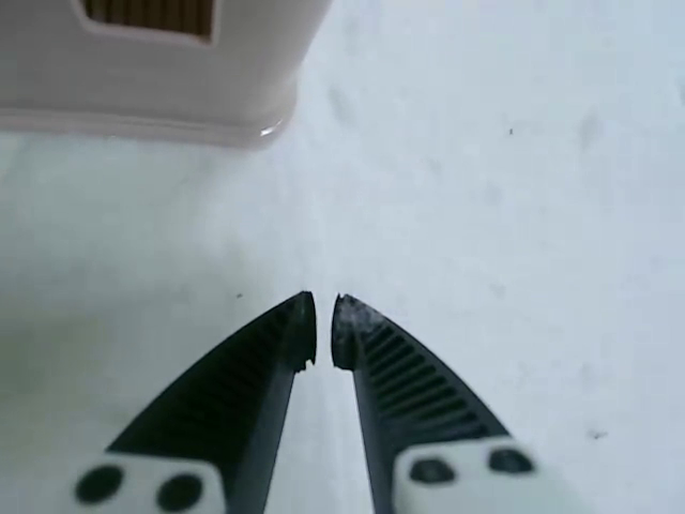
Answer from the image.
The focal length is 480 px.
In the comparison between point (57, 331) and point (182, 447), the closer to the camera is point (182, 447).
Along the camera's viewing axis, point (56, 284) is 14 centimeters out.
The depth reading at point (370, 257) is 17 centimeters.
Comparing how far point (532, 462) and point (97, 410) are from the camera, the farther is point (97, 410).
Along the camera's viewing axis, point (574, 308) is 20 centimeters out.
